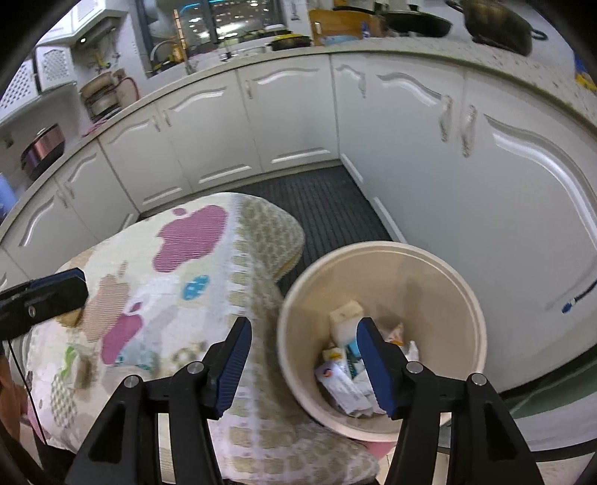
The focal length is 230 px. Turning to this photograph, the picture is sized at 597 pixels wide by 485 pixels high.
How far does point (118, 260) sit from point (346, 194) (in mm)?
1034

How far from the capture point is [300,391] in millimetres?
212

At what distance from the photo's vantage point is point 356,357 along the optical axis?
417 mm

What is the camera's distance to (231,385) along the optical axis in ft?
0.26

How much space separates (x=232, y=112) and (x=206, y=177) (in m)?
0.43

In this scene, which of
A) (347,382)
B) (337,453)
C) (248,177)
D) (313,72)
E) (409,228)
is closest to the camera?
(337,453)

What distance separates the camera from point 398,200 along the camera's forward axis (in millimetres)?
694

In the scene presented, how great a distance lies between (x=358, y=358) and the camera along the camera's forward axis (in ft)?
1.36

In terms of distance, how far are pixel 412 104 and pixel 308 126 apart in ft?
2.61

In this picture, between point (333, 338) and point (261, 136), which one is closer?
point (333, 338)

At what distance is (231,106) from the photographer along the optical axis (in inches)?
36.30

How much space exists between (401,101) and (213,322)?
655mm

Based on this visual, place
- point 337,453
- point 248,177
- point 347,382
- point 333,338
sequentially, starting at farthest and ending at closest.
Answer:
point 248,177 → point 333,338 → point 347,382 → point 337,453

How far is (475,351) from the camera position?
8.06 inches

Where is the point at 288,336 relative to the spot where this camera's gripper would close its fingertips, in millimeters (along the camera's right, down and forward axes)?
(-15, 48, 134)

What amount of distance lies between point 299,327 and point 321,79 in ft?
3.83

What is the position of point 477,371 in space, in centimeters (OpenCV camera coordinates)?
(20.0, 12.0, 18.1)

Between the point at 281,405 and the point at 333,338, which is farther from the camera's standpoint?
the point at 333,338

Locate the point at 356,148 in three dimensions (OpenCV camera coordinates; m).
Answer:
(0.257, -0.532, 0.934)

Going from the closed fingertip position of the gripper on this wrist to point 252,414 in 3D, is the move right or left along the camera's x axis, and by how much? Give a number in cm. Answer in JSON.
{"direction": "left", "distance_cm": 3.9}

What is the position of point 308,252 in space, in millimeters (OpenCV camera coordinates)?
(33, -50, 923)

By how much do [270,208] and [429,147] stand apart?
1.310 feet

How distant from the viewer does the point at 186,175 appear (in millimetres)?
1185

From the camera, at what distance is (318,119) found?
3.480ft

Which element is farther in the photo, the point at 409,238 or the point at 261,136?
the point at 261,136

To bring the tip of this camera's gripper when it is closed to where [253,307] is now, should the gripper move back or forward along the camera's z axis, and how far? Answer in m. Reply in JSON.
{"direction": "forward", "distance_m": 0.095}

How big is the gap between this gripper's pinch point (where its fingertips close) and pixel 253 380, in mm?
84
